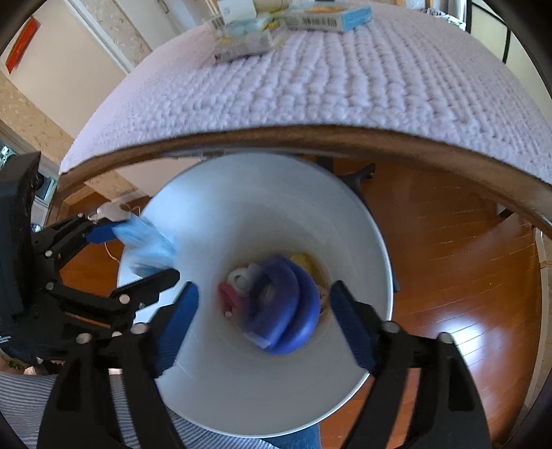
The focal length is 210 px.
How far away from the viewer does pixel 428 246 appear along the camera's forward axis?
0.755m

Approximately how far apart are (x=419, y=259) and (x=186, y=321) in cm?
97.6

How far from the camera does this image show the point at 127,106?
7.42 inches

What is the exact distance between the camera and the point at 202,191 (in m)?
0.248

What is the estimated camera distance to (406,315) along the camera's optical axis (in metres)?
0.701

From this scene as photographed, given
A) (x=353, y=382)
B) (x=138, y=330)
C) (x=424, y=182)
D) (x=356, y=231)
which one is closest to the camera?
(x=138, y=330)

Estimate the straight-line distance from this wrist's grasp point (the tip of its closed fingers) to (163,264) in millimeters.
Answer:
82

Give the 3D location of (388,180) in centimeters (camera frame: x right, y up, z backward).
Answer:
(61.3, 26.3, -91.4)

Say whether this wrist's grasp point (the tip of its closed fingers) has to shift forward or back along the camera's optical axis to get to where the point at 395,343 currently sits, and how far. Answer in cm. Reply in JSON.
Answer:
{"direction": "back", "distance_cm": 6.9}

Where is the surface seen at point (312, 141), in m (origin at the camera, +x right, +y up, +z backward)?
(0.025, 0.049, -0.104)

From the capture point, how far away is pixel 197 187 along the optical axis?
0.242 meters

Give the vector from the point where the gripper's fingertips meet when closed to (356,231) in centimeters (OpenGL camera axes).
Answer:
(7.8, 3.8, -4.3)

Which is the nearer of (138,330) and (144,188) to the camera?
(138,330)

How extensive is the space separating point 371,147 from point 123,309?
15.6 cm

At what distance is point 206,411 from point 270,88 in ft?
0.886

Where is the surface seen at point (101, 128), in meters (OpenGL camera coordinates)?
(-0.224, 0.144, -0.199)

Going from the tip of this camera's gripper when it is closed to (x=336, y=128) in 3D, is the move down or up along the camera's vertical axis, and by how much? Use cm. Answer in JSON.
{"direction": "up", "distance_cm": 8.9}

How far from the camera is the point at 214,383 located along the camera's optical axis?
0.619 ft

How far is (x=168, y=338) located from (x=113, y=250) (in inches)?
63.42

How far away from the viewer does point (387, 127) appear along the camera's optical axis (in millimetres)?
82

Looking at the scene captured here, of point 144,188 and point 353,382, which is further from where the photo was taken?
point 144,188

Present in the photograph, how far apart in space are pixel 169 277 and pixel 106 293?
5.063 ft

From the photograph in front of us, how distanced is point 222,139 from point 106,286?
63.50 inches

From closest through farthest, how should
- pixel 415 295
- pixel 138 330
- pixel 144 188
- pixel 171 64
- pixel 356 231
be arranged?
1. pixel 138 330
2. pixel 356 231
3. pixel 171 64
4. pixel 415 295
5. pixel 144 188

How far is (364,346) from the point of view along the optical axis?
0.233 ft

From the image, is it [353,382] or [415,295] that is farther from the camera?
[415,295]

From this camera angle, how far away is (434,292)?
68.3 centimetres
